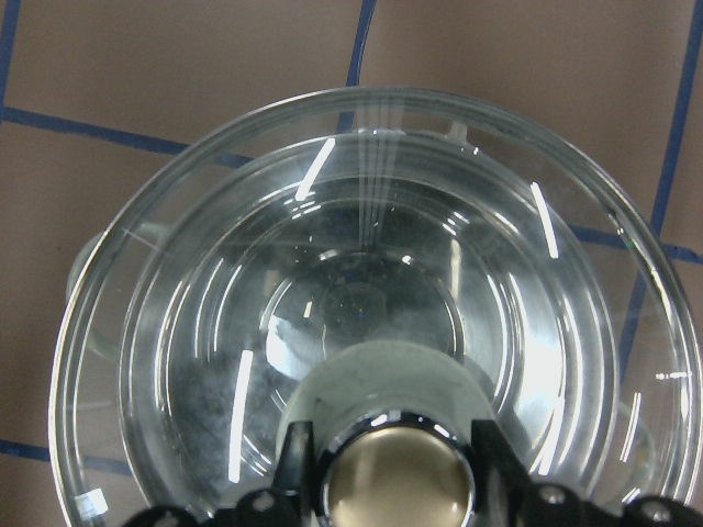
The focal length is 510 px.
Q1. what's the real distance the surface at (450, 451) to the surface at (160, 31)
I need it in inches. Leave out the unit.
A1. 13.8

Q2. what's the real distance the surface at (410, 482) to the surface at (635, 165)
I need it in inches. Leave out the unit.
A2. 13.1

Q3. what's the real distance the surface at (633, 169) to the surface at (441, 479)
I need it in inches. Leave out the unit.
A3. 12.9

